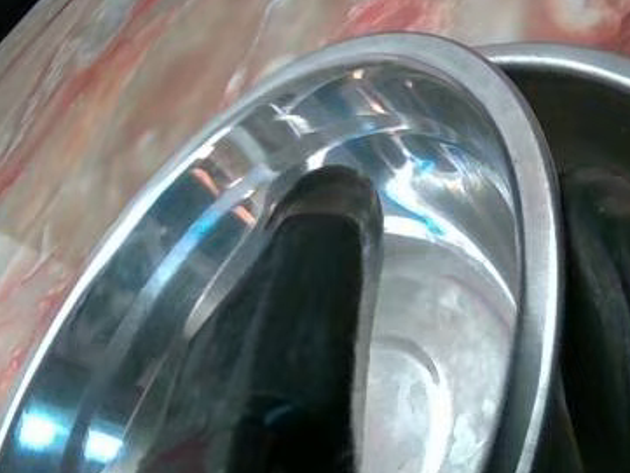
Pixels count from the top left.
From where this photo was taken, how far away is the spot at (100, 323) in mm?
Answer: 191 millimetres
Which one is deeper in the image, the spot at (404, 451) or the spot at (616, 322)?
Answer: the spot at (404, 451)
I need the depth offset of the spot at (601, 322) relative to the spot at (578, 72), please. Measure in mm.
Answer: -67 millimetres
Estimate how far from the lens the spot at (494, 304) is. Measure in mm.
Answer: 139 millimetres
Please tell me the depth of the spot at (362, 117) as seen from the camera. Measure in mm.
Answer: 149 millimetres
